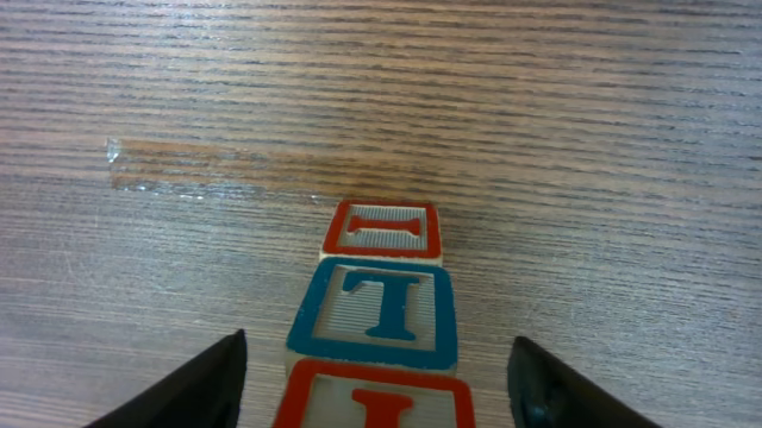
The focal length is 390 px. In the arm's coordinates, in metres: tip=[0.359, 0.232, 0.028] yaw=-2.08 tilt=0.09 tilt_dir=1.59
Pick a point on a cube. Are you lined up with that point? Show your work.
Cube: pixel (348, 396)
Spot straight below the gripper: (386, 264)
Error right in the image ≈ -0.002 m
Error up in the image ≈ 0.022 m, ignoring height (the point only appears below the landing spot because of the viewpoint)
Image right, in the arm's axes = (cos(yaw), sin(yaw)) = (cos(-2.08), sin(-2.08)) = (-0.487, -0.873)
Image up, in the arm's axes = (-sin(yaw), cos(yaw)) = (0.873, -0.487)
Move = error right × image right + error up × image up = -0.002 × (-0.487, -0.873) + 0.022 × (0.873, -0.487) = (0.020, -0.009) m
New position = tip + move = (0.359, 0.232) + (0.020, -0.009) = (0.379, 0.223) m
Length of the move = √(0.020² + (-0.009)²) = 0.022 m
Lined up (within 0.02 m)? 0.022 ≥ 0.02, so no
